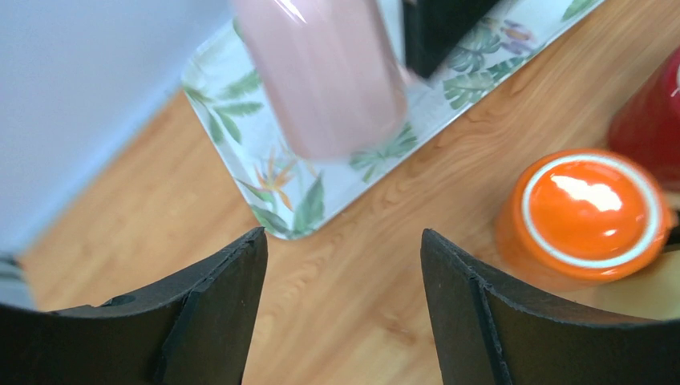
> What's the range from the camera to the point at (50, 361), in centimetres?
4.3 centimetres.
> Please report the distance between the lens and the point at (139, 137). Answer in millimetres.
469 millimetres.
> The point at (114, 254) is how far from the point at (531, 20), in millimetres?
531 millimetres.
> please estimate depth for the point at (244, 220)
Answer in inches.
14.8 inches.
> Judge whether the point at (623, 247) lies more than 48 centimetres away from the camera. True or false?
False.
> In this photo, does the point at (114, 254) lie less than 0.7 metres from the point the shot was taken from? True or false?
True.
